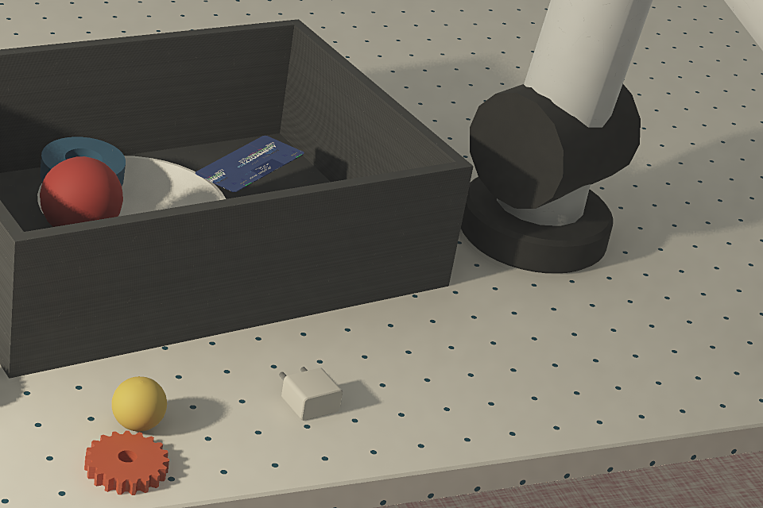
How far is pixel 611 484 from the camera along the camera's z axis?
2.38 m

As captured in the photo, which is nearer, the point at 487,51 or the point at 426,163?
the point at 426,163

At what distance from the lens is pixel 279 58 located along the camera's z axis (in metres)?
1.57

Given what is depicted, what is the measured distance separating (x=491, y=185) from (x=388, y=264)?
0.487ft

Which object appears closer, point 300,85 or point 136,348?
point 136,348

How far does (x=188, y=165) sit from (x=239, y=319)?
26.7 centimetres

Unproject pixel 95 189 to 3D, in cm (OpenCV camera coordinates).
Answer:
(-22.6, -5.1, 129.8)

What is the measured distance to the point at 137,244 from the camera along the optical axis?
1.22 m

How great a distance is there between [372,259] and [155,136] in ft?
0.97

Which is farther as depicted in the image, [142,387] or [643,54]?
[643,54]

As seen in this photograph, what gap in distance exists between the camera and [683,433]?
129.5cm

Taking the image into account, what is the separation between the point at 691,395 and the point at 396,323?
0.815ft

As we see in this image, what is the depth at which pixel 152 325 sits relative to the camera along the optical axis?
1.27 metres

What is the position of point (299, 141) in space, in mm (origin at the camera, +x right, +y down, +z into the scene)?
(-80, -109, 1592)

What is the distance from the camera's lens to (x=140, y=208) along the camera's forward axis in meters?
1.45

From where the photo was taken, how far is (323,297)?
1.36m

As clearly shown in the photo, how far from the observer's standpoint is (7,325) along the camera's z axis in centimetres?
120.7
